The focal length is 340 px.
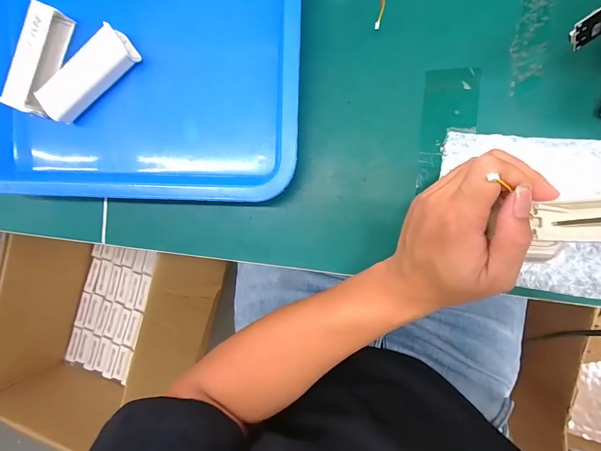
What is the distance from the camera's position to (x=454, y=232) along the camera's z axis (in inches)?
8.39

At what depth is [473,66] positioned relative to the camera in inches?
11.25

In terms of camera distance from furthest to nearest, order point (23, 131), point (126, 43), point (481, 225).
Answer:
point (23, 131) → point (126, 43) → point (481, 225)

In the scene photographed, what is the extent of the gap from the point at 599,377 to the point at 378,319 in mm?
824

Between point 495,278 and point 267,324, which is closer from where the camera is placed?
point 495,278

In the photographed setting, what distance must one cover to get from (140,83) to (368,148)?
9.80 inches

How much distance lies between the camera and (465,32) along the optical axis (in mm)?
284

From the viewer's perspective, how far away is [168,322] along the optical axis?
73.8 cm

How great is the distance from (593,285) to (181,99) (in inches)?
17.40

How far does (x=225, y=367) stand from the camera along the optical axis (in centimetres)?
30.2

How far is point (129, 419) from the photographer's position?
0.894 ft

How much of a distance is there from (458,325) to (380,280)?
22.8 cm

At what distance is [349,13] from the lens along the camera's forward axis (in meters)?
0.298

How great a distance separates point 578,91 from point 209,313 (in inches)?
30.45

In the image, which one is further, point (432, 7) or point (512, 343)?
point (512, 343)

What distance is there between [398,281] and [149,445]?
224 millimetres

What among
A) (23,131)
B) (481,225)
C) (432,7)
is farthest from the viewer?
(23,131)

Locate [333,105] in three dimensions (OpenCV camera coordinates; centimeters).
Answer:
(3.0, -10.9, 30.7)

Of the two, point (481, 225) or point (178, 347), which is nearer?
point (481, 225)

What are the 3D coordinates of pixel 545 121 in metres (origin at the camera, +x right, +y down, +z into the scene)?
(0.203, -0.086, 0.280)

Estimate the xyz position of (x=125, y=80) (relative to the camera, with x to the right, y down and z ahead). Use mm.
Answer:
(-177, -147, 341)

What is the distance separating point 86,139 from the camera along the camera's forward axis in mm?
371

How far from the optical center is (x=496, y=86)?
284 mm
